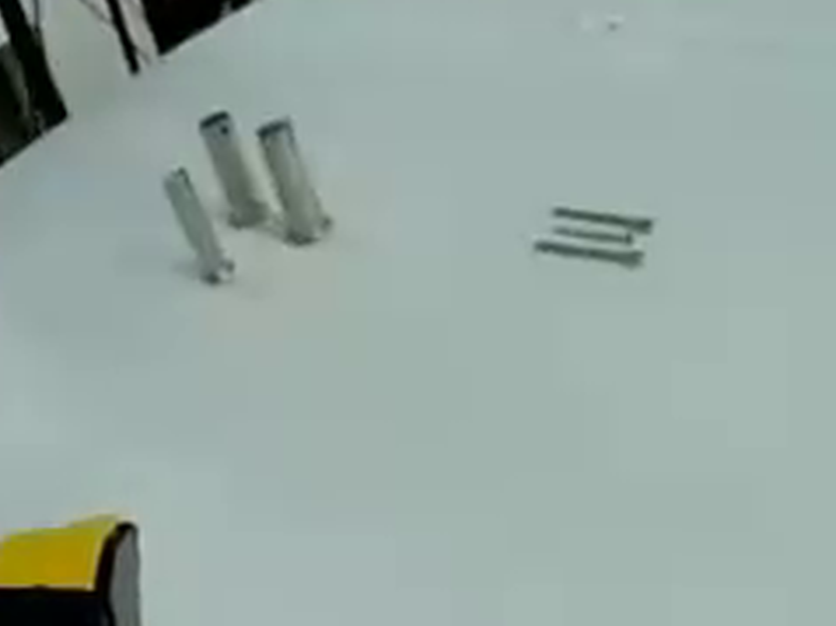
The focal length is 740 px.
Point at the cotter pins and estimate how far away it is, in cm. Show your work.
Position in the image: (589, 239)
Edges: (546, 228), (646, 243)
Apparent size = √((646 - 546)² + (243 - 228)²) = 101 px
True size ≈ 5.0 cm
Distance from the camera = focal length × true size / apparent size = 740 × 5.0 / 101 = 36.6 cm
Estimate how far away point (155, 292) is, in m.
0.370
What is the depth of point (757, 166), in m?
0.380
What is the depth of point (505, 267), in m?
0.343
